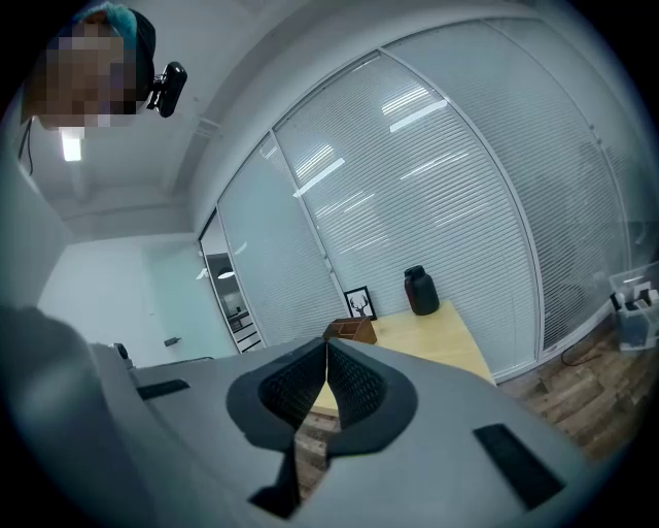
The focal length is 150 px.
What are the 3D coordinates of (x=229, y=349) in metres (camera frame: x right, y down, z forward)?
(-1.488, 1.277, 1.880)

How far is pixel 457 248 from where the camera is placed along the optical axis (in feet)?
2.147

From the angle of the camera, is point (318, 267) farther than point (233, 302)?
No

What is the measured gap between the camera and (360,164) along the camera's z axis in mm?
816

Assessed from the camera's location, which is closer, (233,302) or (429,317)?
(429,317)

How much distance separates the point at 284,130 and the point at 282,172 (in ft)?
1.280

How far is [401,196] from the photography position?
0.751 meters

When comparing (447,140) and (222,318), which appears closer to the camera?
(447,140)

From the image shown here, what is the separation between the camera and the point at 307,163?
0.973 m

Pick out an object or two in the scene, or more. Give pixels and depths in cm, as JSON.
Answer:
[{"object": "box", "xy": [350, 331], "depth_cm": 62.2}]

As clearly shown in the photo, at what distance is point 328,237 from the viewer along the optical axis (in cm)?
98.0

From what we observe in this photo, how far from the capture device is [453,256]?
2.197 feet

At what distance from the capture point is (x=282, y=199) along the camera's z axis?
1111mm

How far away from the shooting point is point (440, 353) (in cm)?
37.4

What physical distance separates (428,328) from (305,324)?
35.43 inches

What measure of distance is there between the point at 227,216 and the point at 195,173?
5.257ft

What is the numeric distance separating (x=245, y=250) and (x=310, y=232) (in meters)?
0.783

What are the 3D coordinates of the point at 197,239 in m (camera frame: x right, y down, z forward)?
(-2.148, -0.364, 2.051)
